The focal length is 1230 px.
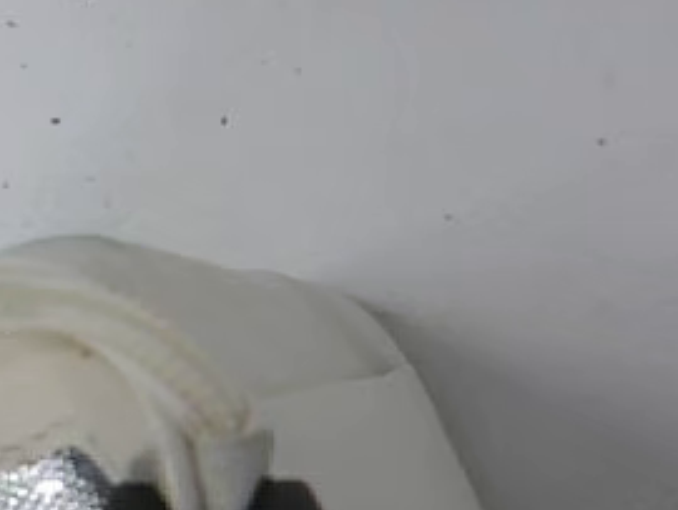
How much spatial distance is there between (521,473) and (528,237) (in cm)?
4.6

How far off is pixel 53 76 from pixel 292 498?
0.583 ft

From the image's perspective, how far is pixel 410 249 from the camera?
248mm

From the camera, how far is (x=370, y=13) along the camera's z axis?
0.25 m

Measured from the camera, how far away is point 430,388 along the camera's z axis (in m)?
0.25

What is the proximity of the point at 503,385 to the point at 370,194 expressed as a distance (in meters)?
0.05

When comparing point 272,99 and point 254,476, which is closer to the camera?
point 254,476

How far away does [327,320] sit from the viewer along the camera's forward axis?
24.0 centimetres

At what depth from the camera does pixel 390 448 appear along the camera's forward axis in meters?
0.22

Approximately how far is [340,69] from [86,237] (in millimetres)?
65

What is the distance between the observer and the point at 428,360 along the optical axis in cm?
24.7

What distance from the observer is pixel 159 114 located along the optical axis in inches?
10.29

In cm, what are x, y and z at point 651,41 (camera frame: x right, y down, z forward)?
(5.7, -3.9, 23.8)

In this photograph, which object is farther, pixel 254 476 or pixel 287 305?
pixel 287 305

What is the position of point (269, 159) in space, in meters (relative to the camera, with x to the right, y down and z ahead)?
(-0.014, -0.020, 0.255)

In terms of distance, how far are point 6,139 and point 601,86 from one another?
0.13m

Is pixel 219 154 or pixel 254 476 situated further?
pixel 219 154

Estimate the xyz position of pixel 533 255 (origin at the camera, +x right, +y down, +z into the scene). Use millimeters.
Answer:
(37, 0, 242)

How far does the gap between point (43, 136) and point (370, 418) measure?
101 mm

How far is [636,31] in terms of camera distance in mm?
239

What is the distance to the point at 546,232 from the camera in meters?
0.24
